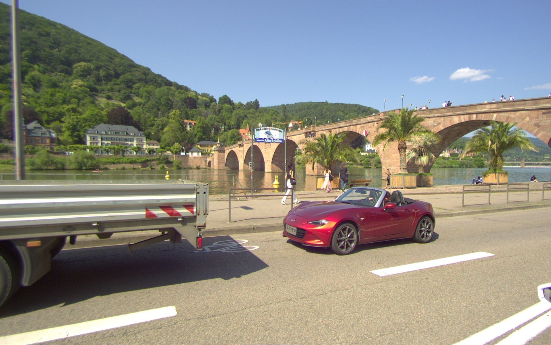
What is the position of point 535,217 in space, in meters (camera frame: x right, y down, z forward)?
(9.01, 1.43, 9.87)

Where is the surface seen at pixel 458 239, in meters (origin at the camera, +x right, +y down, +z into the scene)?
(4.25, 1.45, 6.64)

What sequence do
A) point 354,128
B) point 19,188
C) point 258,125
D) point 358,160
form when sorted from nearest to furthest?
point 19,188 → point 258,125 → point 358,160 → point 354,128

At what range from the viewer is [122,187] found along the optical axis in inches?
217

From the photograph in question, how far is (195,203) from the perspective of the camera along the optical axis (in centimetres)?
363

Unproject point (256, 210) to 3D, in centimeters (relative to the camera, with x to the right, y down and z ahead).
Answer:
(-71, 117, 955)

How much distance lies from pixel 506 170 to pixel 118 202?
97.6 ft

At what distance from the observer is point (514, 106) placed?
36.5 metres

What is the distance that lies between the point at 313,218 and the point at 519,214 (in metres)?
9.75

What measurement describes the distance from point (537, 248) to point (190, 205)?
6.83 m

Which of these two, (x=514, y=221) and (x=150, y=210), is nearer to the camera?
(x=150, y=210)

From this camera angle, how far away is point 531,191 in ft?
60.4

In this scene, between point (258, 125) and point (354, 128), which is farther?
point (354, 128)

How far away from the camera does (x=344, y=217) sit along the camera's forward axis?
539cm

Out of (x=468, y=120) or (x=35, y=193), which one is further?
(x=468, y=120)

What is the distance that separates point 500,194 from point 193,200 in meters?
18.8

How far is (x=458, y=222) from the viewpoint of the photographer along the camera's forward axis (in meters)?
8.86

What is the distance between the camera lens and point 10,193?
4775 mm

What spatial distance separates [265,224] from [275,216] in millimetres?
1012

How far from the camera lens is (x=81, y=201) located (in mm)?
3261

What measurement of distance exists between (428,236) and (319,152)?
1499cm

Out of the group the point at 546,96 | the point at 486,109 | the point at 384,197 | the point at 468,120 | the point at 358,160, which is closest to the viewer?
the point at 384,197

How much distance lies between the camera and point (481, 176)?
2455cm
